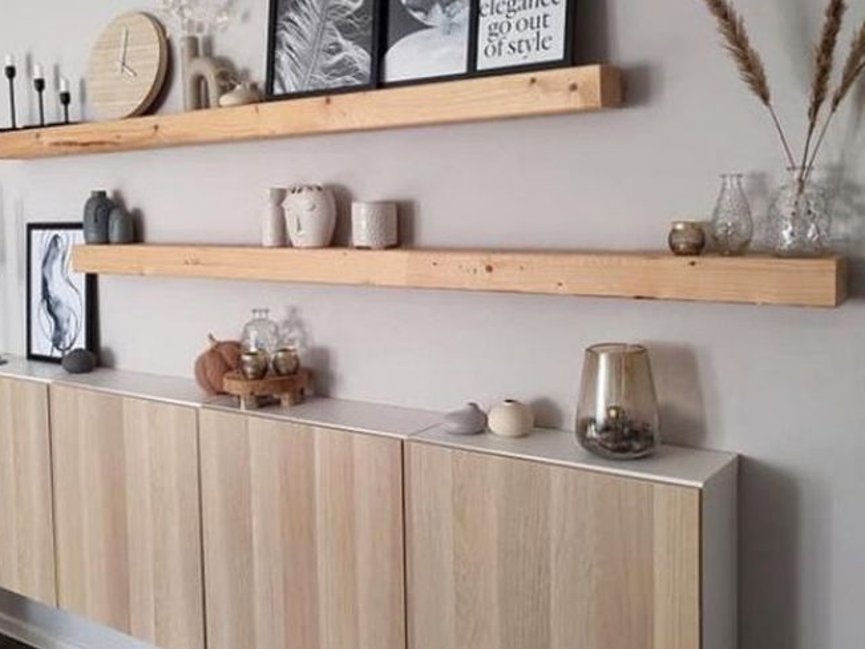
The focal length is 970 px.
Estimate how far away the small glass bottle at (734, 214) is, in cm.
178.3
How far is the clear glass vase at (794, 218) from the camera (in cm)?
171.4
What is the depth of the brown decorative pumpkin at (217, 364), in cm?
249.4
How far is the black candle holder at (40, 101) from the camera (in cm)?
305.5
